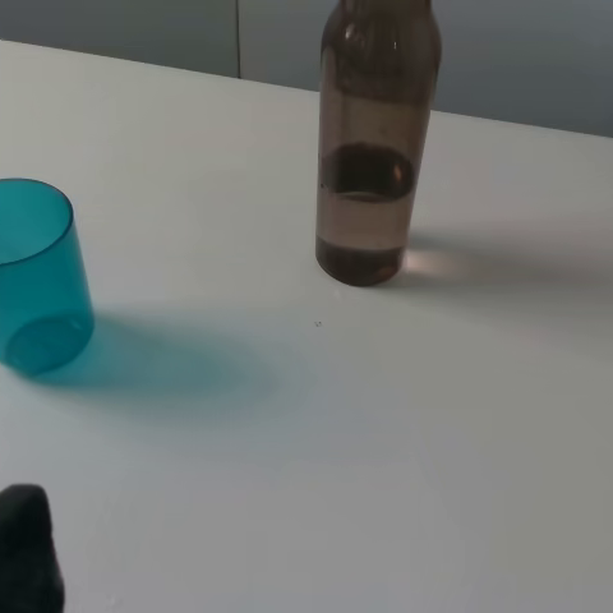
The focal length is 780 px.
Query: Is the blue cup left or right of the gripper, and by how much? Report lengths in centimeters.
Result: Just about 17.4 centimeters to the left.
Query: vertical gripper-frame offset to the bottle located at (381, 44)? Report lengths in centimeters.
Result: 4.5 centimeters up in the wrist view.
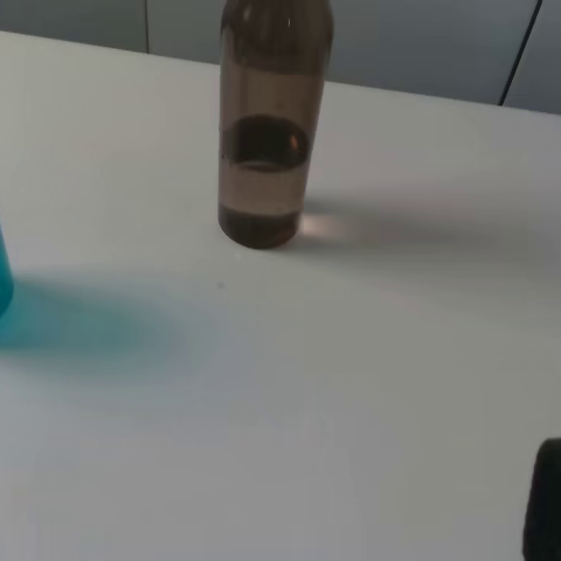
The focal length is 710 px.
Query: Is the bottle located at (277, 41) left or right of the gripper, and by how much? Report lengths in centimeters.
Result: Just about 3.2 centimeters to the right.
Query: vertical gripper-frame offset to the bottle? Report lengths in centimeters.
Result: 4.5 centimeters up in the wrist view.
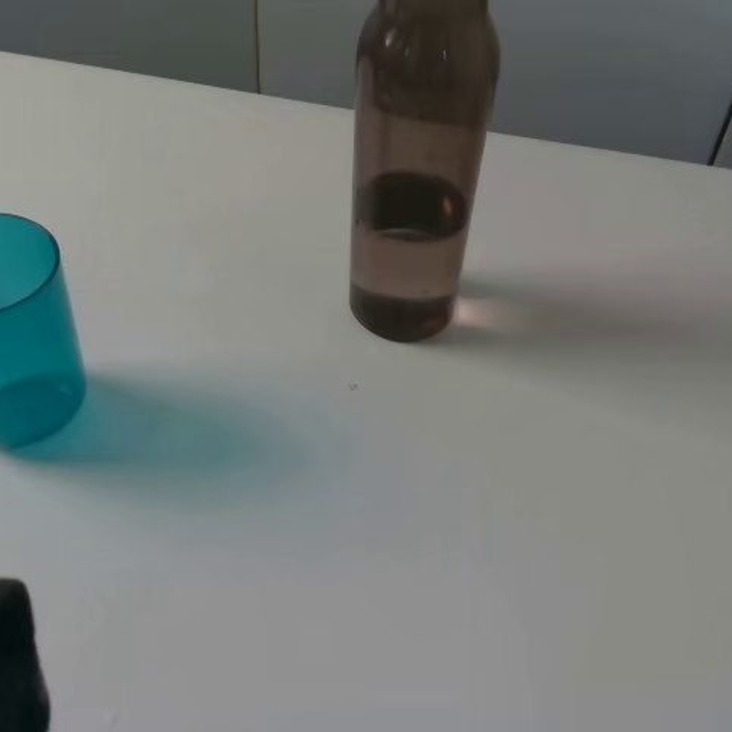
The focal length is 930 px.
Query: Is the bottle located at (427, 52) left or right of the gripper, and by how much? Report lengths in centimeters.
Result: Just about 3.2 centimeters to the right.
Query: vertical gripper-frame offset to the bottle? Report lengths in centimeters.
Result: 4.5 centimeters up in the wrist view.
